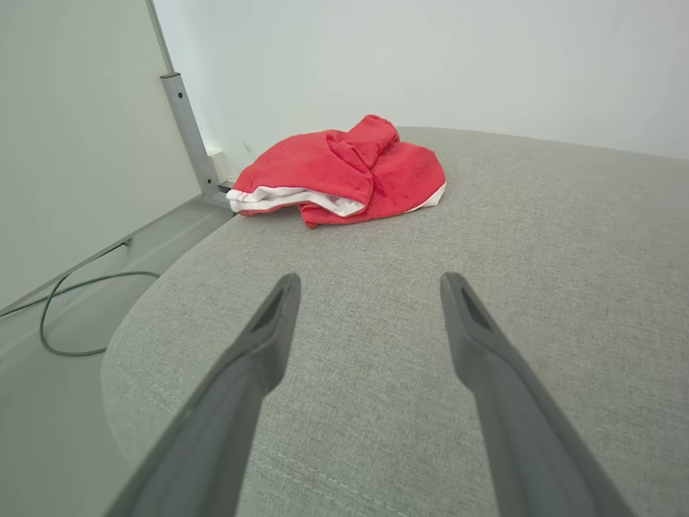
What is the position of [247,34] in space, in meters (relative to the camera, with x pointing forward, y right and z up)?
(0.771, -0.208, 0.481)

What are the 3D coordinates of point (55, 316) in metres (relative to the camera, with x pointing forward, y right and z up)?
(0.777, -0.633, -0.127)

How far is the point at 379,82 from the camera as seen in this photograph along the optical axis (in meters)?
0.695

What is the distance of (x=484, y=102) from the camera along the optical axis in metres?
0.623

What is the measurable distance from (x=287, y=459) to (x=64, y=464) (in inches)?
21.35

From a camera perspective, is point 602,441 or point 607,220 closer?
point 602,441

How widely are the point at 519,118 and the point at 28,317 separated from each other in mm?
1041

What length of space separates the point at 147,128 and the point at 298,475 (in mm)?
859

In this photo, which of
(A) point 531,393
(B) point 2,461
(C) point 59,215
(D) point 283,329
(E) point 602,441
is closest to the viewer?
(A) point 531,393

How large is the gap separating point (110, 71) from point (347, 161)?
0.687 meters

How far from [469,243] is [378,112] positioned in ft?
1.801

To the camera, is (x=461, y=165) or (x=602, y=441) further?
(x=461, y=165)

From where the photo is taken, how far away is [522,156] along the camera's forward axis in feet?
1.233

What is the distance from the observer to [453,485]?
15.6 cm

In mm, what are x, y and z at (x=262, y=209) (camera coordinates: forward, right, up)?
(324, -74, 44)

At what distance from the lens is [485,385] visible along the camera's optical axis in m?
0.074

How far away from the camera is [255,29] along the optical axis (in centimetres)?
75.6

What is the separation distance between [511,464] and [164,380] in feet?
0.758

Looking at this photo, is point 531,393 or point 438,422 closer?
point 531,393

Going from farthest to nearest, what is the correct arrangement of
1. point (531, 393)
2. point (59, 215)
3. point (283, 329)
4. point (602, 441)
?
point (59, 215) > point (602, 441) > point (283, 329) > point (531, 393)

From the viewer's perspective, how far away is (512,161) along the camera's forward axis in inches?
14.50

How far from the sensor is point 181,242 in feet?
3.263

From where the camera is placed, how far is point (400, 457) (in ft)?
0.555
